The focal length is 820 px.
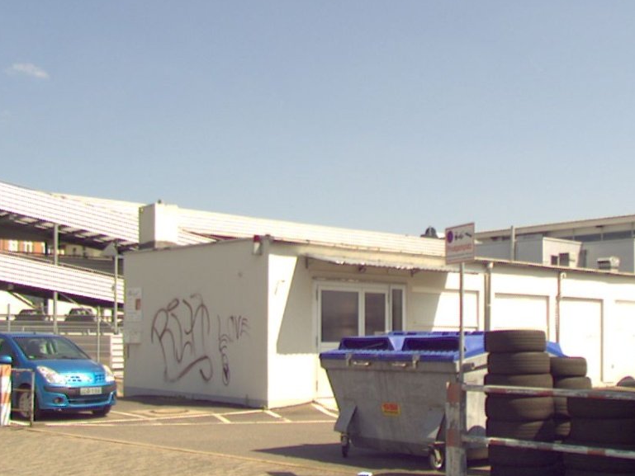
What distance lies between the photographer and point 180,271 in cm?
1833

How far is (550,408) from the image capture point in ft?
23.8

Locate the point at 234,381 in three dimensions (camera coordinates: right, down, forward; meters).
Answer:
(-1.67, 2.81, 16.39)

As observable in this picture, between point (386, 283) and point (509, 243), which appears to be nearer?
point (386, 283)

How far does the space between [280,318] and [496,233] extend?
57311 millimetres

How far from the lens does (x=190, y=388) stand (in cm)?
1767

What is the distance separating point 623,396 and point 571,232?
6275cm

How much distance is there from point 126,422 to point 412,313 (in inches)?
290

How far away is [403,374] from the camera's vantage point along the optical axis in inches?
340

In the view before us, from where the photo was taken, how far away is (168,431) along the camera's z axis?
12332 mm

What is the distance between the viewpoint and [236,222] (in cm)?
4975

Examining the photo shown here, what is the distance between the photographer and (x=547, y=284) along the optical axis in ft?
71.1

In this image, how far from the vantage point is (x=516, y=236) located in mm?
69387

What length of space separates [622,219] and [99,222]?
133 feet

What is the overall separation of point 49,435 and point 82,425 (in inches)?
60.0

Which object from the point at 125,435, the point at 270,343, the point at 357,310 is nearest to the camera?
the point at 125,435

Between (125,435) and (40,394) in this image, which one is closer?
(125,435)

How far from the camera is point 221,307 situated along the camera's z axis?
1692cm

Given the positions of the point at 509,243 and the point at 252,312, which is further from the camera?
the point at 509,243

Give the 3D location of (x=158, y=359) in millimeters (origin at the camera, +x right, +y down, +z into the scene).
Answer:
(-3655, 2723, 18759)

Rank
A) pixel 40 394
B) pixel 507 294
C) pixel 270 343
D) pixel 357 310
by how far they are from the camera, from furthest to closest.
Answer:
pixel 507 294 → pixel 357 310 → pixel 270 343 → pixel 40 394

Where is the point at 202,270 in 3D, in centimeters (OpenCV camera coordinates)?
(-245, 70, 1756)

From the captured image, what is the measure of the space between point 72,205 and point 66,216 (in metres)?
0.59
